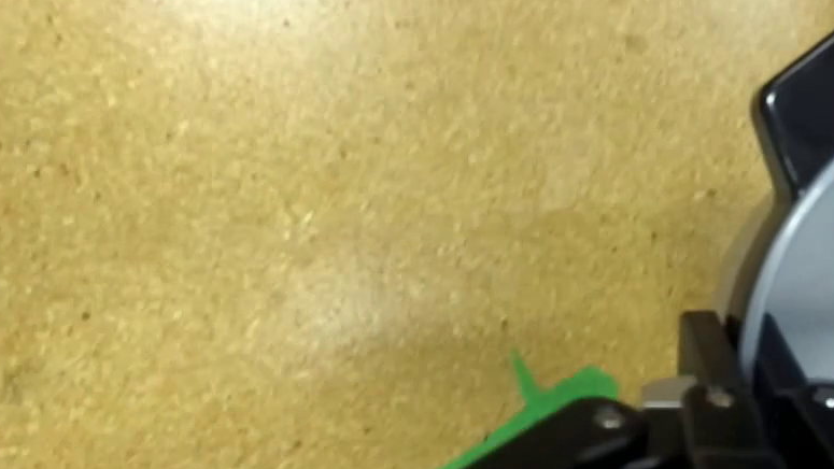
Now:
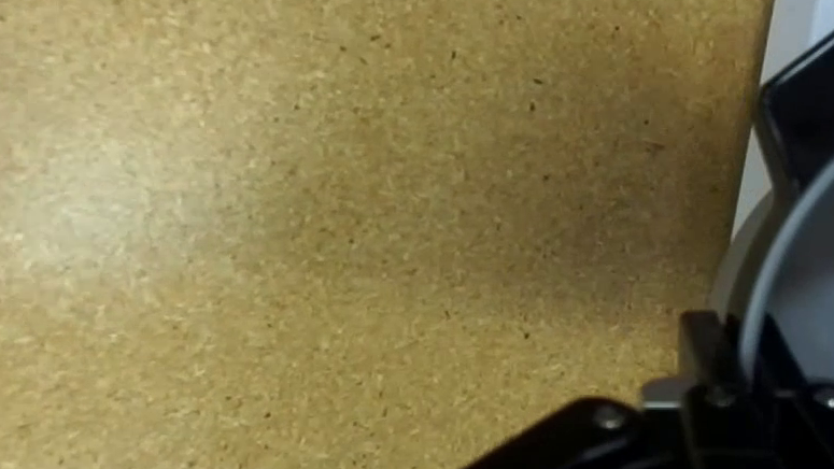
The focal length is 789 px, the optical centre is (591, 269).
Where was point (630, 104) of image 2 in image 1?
out of view
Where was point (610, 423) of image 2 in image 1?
on the gripper
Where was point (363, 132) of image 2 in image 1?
out of view
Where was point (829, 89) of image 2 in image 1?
moved
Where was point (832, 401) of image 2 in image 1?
on the gripper
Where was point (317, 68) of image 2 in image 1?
out of view
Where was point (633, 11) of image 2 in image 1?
out of view
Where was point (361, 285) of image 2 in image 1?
out of view
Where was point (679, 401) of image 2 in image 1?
on the gripper
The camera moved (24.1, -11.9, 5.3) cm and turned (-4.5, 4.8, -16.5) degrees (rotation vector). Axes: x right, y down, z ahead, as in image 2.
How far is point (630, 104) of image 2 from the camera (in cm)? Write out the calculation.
In image 1: out of view, so can't triangulate
Estimated depth ≈ 30.8 cm
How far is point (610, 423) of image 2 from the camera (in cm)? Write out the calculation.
In image 1: it moves with the camera, so can't triangulate
Estimated depth ≈ 11.8 cm
